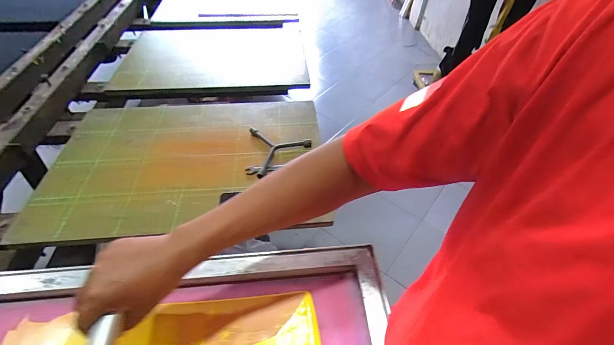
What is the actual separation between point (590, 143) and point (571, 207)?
42mm

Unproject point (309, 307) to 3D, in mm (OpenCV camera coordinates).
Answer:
(3, 209, 458)

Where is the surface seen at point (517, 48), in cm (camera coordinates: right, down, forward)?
(15.4, -9.1, 21.3)

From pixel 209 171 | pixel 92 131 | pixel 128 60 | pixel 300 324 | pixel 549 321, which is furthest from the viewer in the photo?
pixel 128 60

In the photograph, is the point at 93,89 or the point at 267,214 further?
the point at 93,89

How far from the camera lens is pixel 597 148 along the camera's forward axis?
6.98 inches

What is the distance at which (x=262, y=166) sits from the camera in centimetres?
64.3

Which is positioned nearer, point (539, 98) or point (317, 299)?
point (539, 98)

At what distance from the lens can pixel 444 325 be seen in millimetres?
293

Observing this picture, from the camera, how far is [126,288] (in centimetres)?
30.5

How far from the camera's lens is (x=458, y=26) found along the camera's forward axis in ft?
6.124

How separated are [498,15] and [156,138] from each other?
1820 mm

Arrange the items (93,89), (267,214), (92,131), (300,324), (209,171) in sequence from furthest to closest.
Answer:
(93,89)
(92,131)
(209,171)
(300,324)
(267,214)

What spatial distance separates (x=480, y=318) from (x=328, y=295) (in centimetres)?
25.7

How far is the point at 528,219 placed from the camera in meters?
0.218

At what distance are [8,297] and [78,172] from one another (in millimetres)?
271

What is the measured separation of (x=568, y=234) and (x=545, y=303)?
0.048 meters

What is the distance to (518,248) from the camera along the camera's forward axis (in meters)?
0.223

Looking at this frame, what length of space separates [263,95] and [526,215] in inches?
31.50

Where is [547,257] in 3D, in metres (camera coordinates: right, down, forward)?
(0.163, 0.058, 0.197)

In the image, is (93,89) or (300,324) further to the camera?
(93,89)

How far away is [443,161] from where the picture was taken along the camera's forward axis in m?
0.285

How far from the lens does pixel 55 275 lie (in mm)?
465
